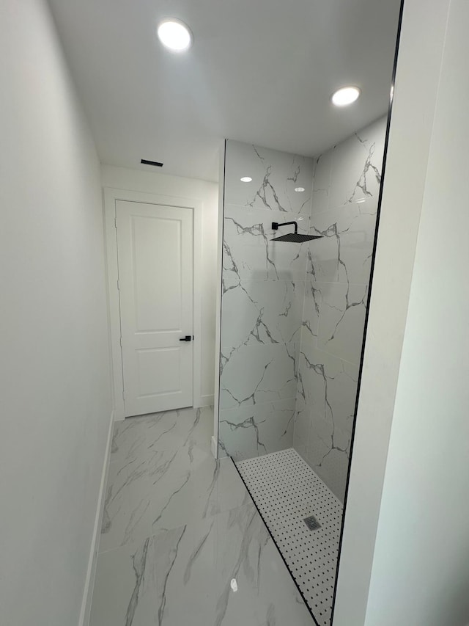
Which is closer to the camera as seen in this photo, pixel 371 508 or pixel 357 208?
pixel 371 508

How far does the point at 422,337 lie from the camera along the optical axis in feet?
2.14

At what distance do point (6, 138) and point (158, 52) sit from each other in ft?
2.97

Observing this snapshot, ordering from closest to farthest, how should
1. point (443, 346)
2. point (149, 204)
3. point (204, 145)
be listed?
point (443, 346) < point (204, 145) < point (149, 204)

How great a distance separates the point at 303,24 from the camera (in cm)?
96

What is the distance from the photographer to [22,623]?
58cm

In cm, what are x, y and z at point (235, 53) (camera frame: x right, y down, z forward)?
(0, -111, 108)

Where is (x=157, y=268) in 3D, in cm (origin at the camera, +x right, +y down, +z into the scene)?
(-79, -45, 257)

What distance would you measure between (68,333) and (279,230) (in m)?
1.61

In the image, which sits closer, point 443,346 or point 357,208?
point 443,346

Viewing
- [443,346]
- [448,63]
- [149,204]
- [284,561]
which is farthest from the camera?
[149,204]

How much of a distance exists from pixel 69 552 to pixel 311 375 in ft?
5.78

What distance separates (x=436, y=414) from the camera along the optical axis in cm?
73

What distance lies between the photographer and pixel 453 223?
2.06 ft

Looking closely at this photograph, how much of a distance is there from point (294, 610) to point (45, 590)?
1.15 m

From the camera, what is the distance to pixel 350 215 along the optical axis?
5.64ft

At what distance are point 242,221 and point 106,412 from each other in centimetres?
192

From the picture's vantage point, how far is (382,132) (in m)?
1.51

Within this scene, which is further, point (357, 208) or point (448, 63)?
point (357, 208)

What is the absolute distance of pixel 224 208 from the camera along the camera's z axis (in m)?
1.86

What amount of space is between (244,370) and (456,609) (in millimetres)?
1519

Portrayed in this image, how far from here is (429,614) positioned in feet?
3.05

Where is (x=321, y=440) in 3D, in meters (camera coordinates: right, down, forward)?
(0.69, 1.01, 2.01)
